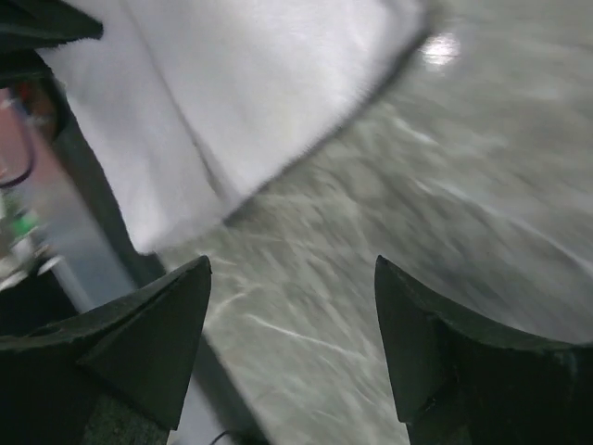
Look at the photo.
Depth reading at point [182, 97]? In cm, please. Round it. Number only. 21
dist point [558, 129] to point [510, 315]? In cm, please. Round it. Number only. 8
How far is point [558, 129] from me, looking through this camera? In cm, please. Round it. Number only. 11
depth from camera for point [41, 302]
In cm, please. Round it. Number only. 94
